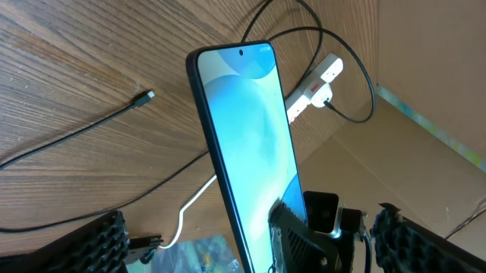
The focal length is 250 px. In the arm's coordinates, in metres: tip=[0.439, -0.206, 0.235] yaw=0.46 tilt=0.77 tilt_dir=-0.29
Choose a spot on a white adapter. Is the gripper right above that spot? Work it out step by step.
White adapter: at (313, 92)
Going straight down, the gripper lands: above the image
Offset right in the image ≈ 0.307 m
Offset up in the image ≈ -0.252 m
Image right, in the arm's axes = (cos(yaw), sin(yaw)) = (cos(0.46), sin(0.46)) = (0.896, 0.444)
Image up, in the arm's axes = (-sin(yaw), cos(yaw)) = (-0.444, 0.896)
Move = offset right × image right + offset up × image up = 0.307 × (0.896, 0.444) + (-0.252) × (-0.444, 0.896) = (0.387, -0.089) m
Goal = tip + move = (0.439, -0.206) + (0.387, -0.089) = (0.826, -0.295) m
Distance to move = √(0.387² + (-0.089)²) = 0.397 m
Lined up (within 0.02 m)? 0.397 ≥ 0.02, so no
